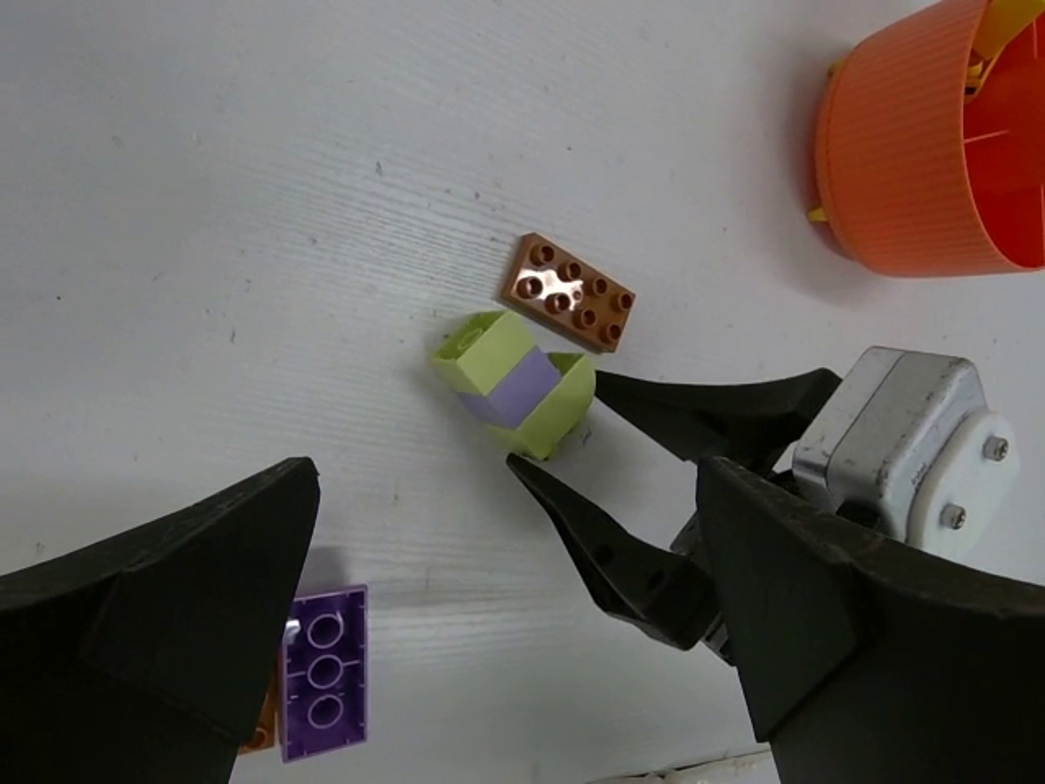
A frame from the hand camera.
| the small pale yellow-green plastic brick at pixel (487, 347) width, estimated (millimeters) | 41 |
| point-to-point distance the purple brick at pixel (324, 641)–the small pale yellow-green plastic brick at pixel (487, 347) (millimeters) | 129 |
